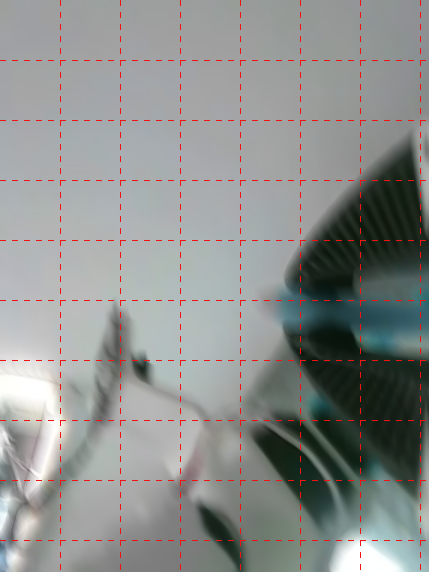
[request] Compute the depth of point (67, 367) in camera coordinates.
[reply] Approximately 21.5 in.
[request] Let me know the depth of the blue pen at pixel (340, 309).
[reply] Approximately 4.9 in.
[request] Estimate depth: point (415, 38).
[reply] Approximately 15.4 in.
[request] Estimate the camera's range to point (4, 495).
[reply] Approximately 26.1 in.
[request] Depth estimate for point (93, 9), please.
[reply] Approximately 13.5 in.
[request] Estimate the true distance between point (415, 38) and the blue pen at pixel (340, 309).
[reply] Approximately 15.0 in.
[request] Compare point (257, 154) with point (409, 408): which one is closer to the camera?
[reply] Point (409, 408).
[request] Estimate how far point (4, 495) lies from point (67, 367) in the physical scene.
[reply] Approximately 11.0 in.
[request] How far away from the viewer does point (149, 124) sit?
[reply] Approximately 15.8 in.
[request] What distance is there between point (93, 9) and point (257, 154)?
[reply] Approximately 7.4 in.
